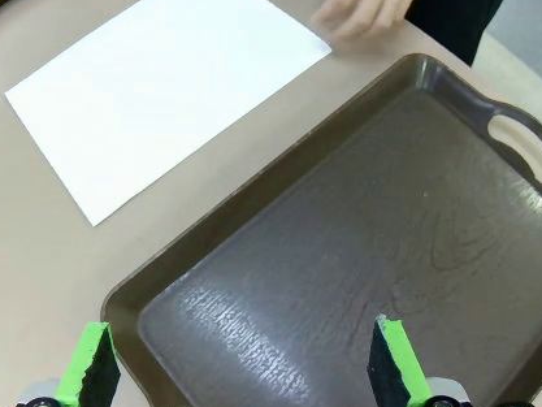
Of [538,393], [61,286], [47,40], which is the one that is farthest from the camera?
[47,40]

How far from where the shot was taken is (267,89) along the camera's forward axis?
414 mm

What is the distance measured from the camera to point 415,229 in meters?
0.381

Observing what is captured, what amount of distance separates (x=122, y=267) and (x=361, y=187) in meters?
0.210

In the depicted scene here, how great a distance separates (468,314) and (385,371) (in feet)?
0.854

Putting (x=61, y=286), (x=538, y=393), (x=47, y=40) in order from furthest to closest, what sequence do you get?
(x=47, y=40) → (x=61, y=286) → (x=538, y=393)

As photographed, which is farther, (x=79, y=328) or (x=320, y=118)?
(x=320, y=118)

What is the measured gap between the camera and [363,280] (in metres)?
0.369

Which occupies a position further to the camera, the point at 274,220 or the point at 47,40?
the point at 47,40

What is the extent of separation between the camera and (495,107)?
0.398 m

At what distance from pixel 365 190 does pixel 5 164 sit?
343 millimetres

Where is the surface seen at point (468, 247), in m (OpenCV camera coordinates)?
(0.163, 0.037, 0.367)

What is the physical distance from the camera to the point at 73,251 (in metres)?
0.373

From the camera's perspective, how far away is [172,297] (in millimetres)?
383

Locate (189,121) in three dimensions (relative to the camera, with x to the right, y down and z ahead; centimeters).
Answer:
(-7.2, -7.2, 41.0)

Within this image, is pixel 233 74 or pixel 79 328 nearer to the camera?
pixel 79 328

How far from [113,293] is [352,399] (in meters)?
0.203

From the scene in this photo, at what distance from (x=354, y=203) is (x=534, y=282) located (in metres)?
0.168

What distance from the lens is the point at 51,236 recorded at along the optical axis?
0.381 meters

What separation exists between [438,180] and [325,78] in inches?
5.34

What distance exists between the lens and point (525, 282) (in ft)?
1.135

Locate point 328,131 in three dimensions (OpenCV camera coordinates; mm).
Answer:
(50, -62, 406)

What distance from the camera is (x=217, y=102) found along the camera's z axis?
415 mm
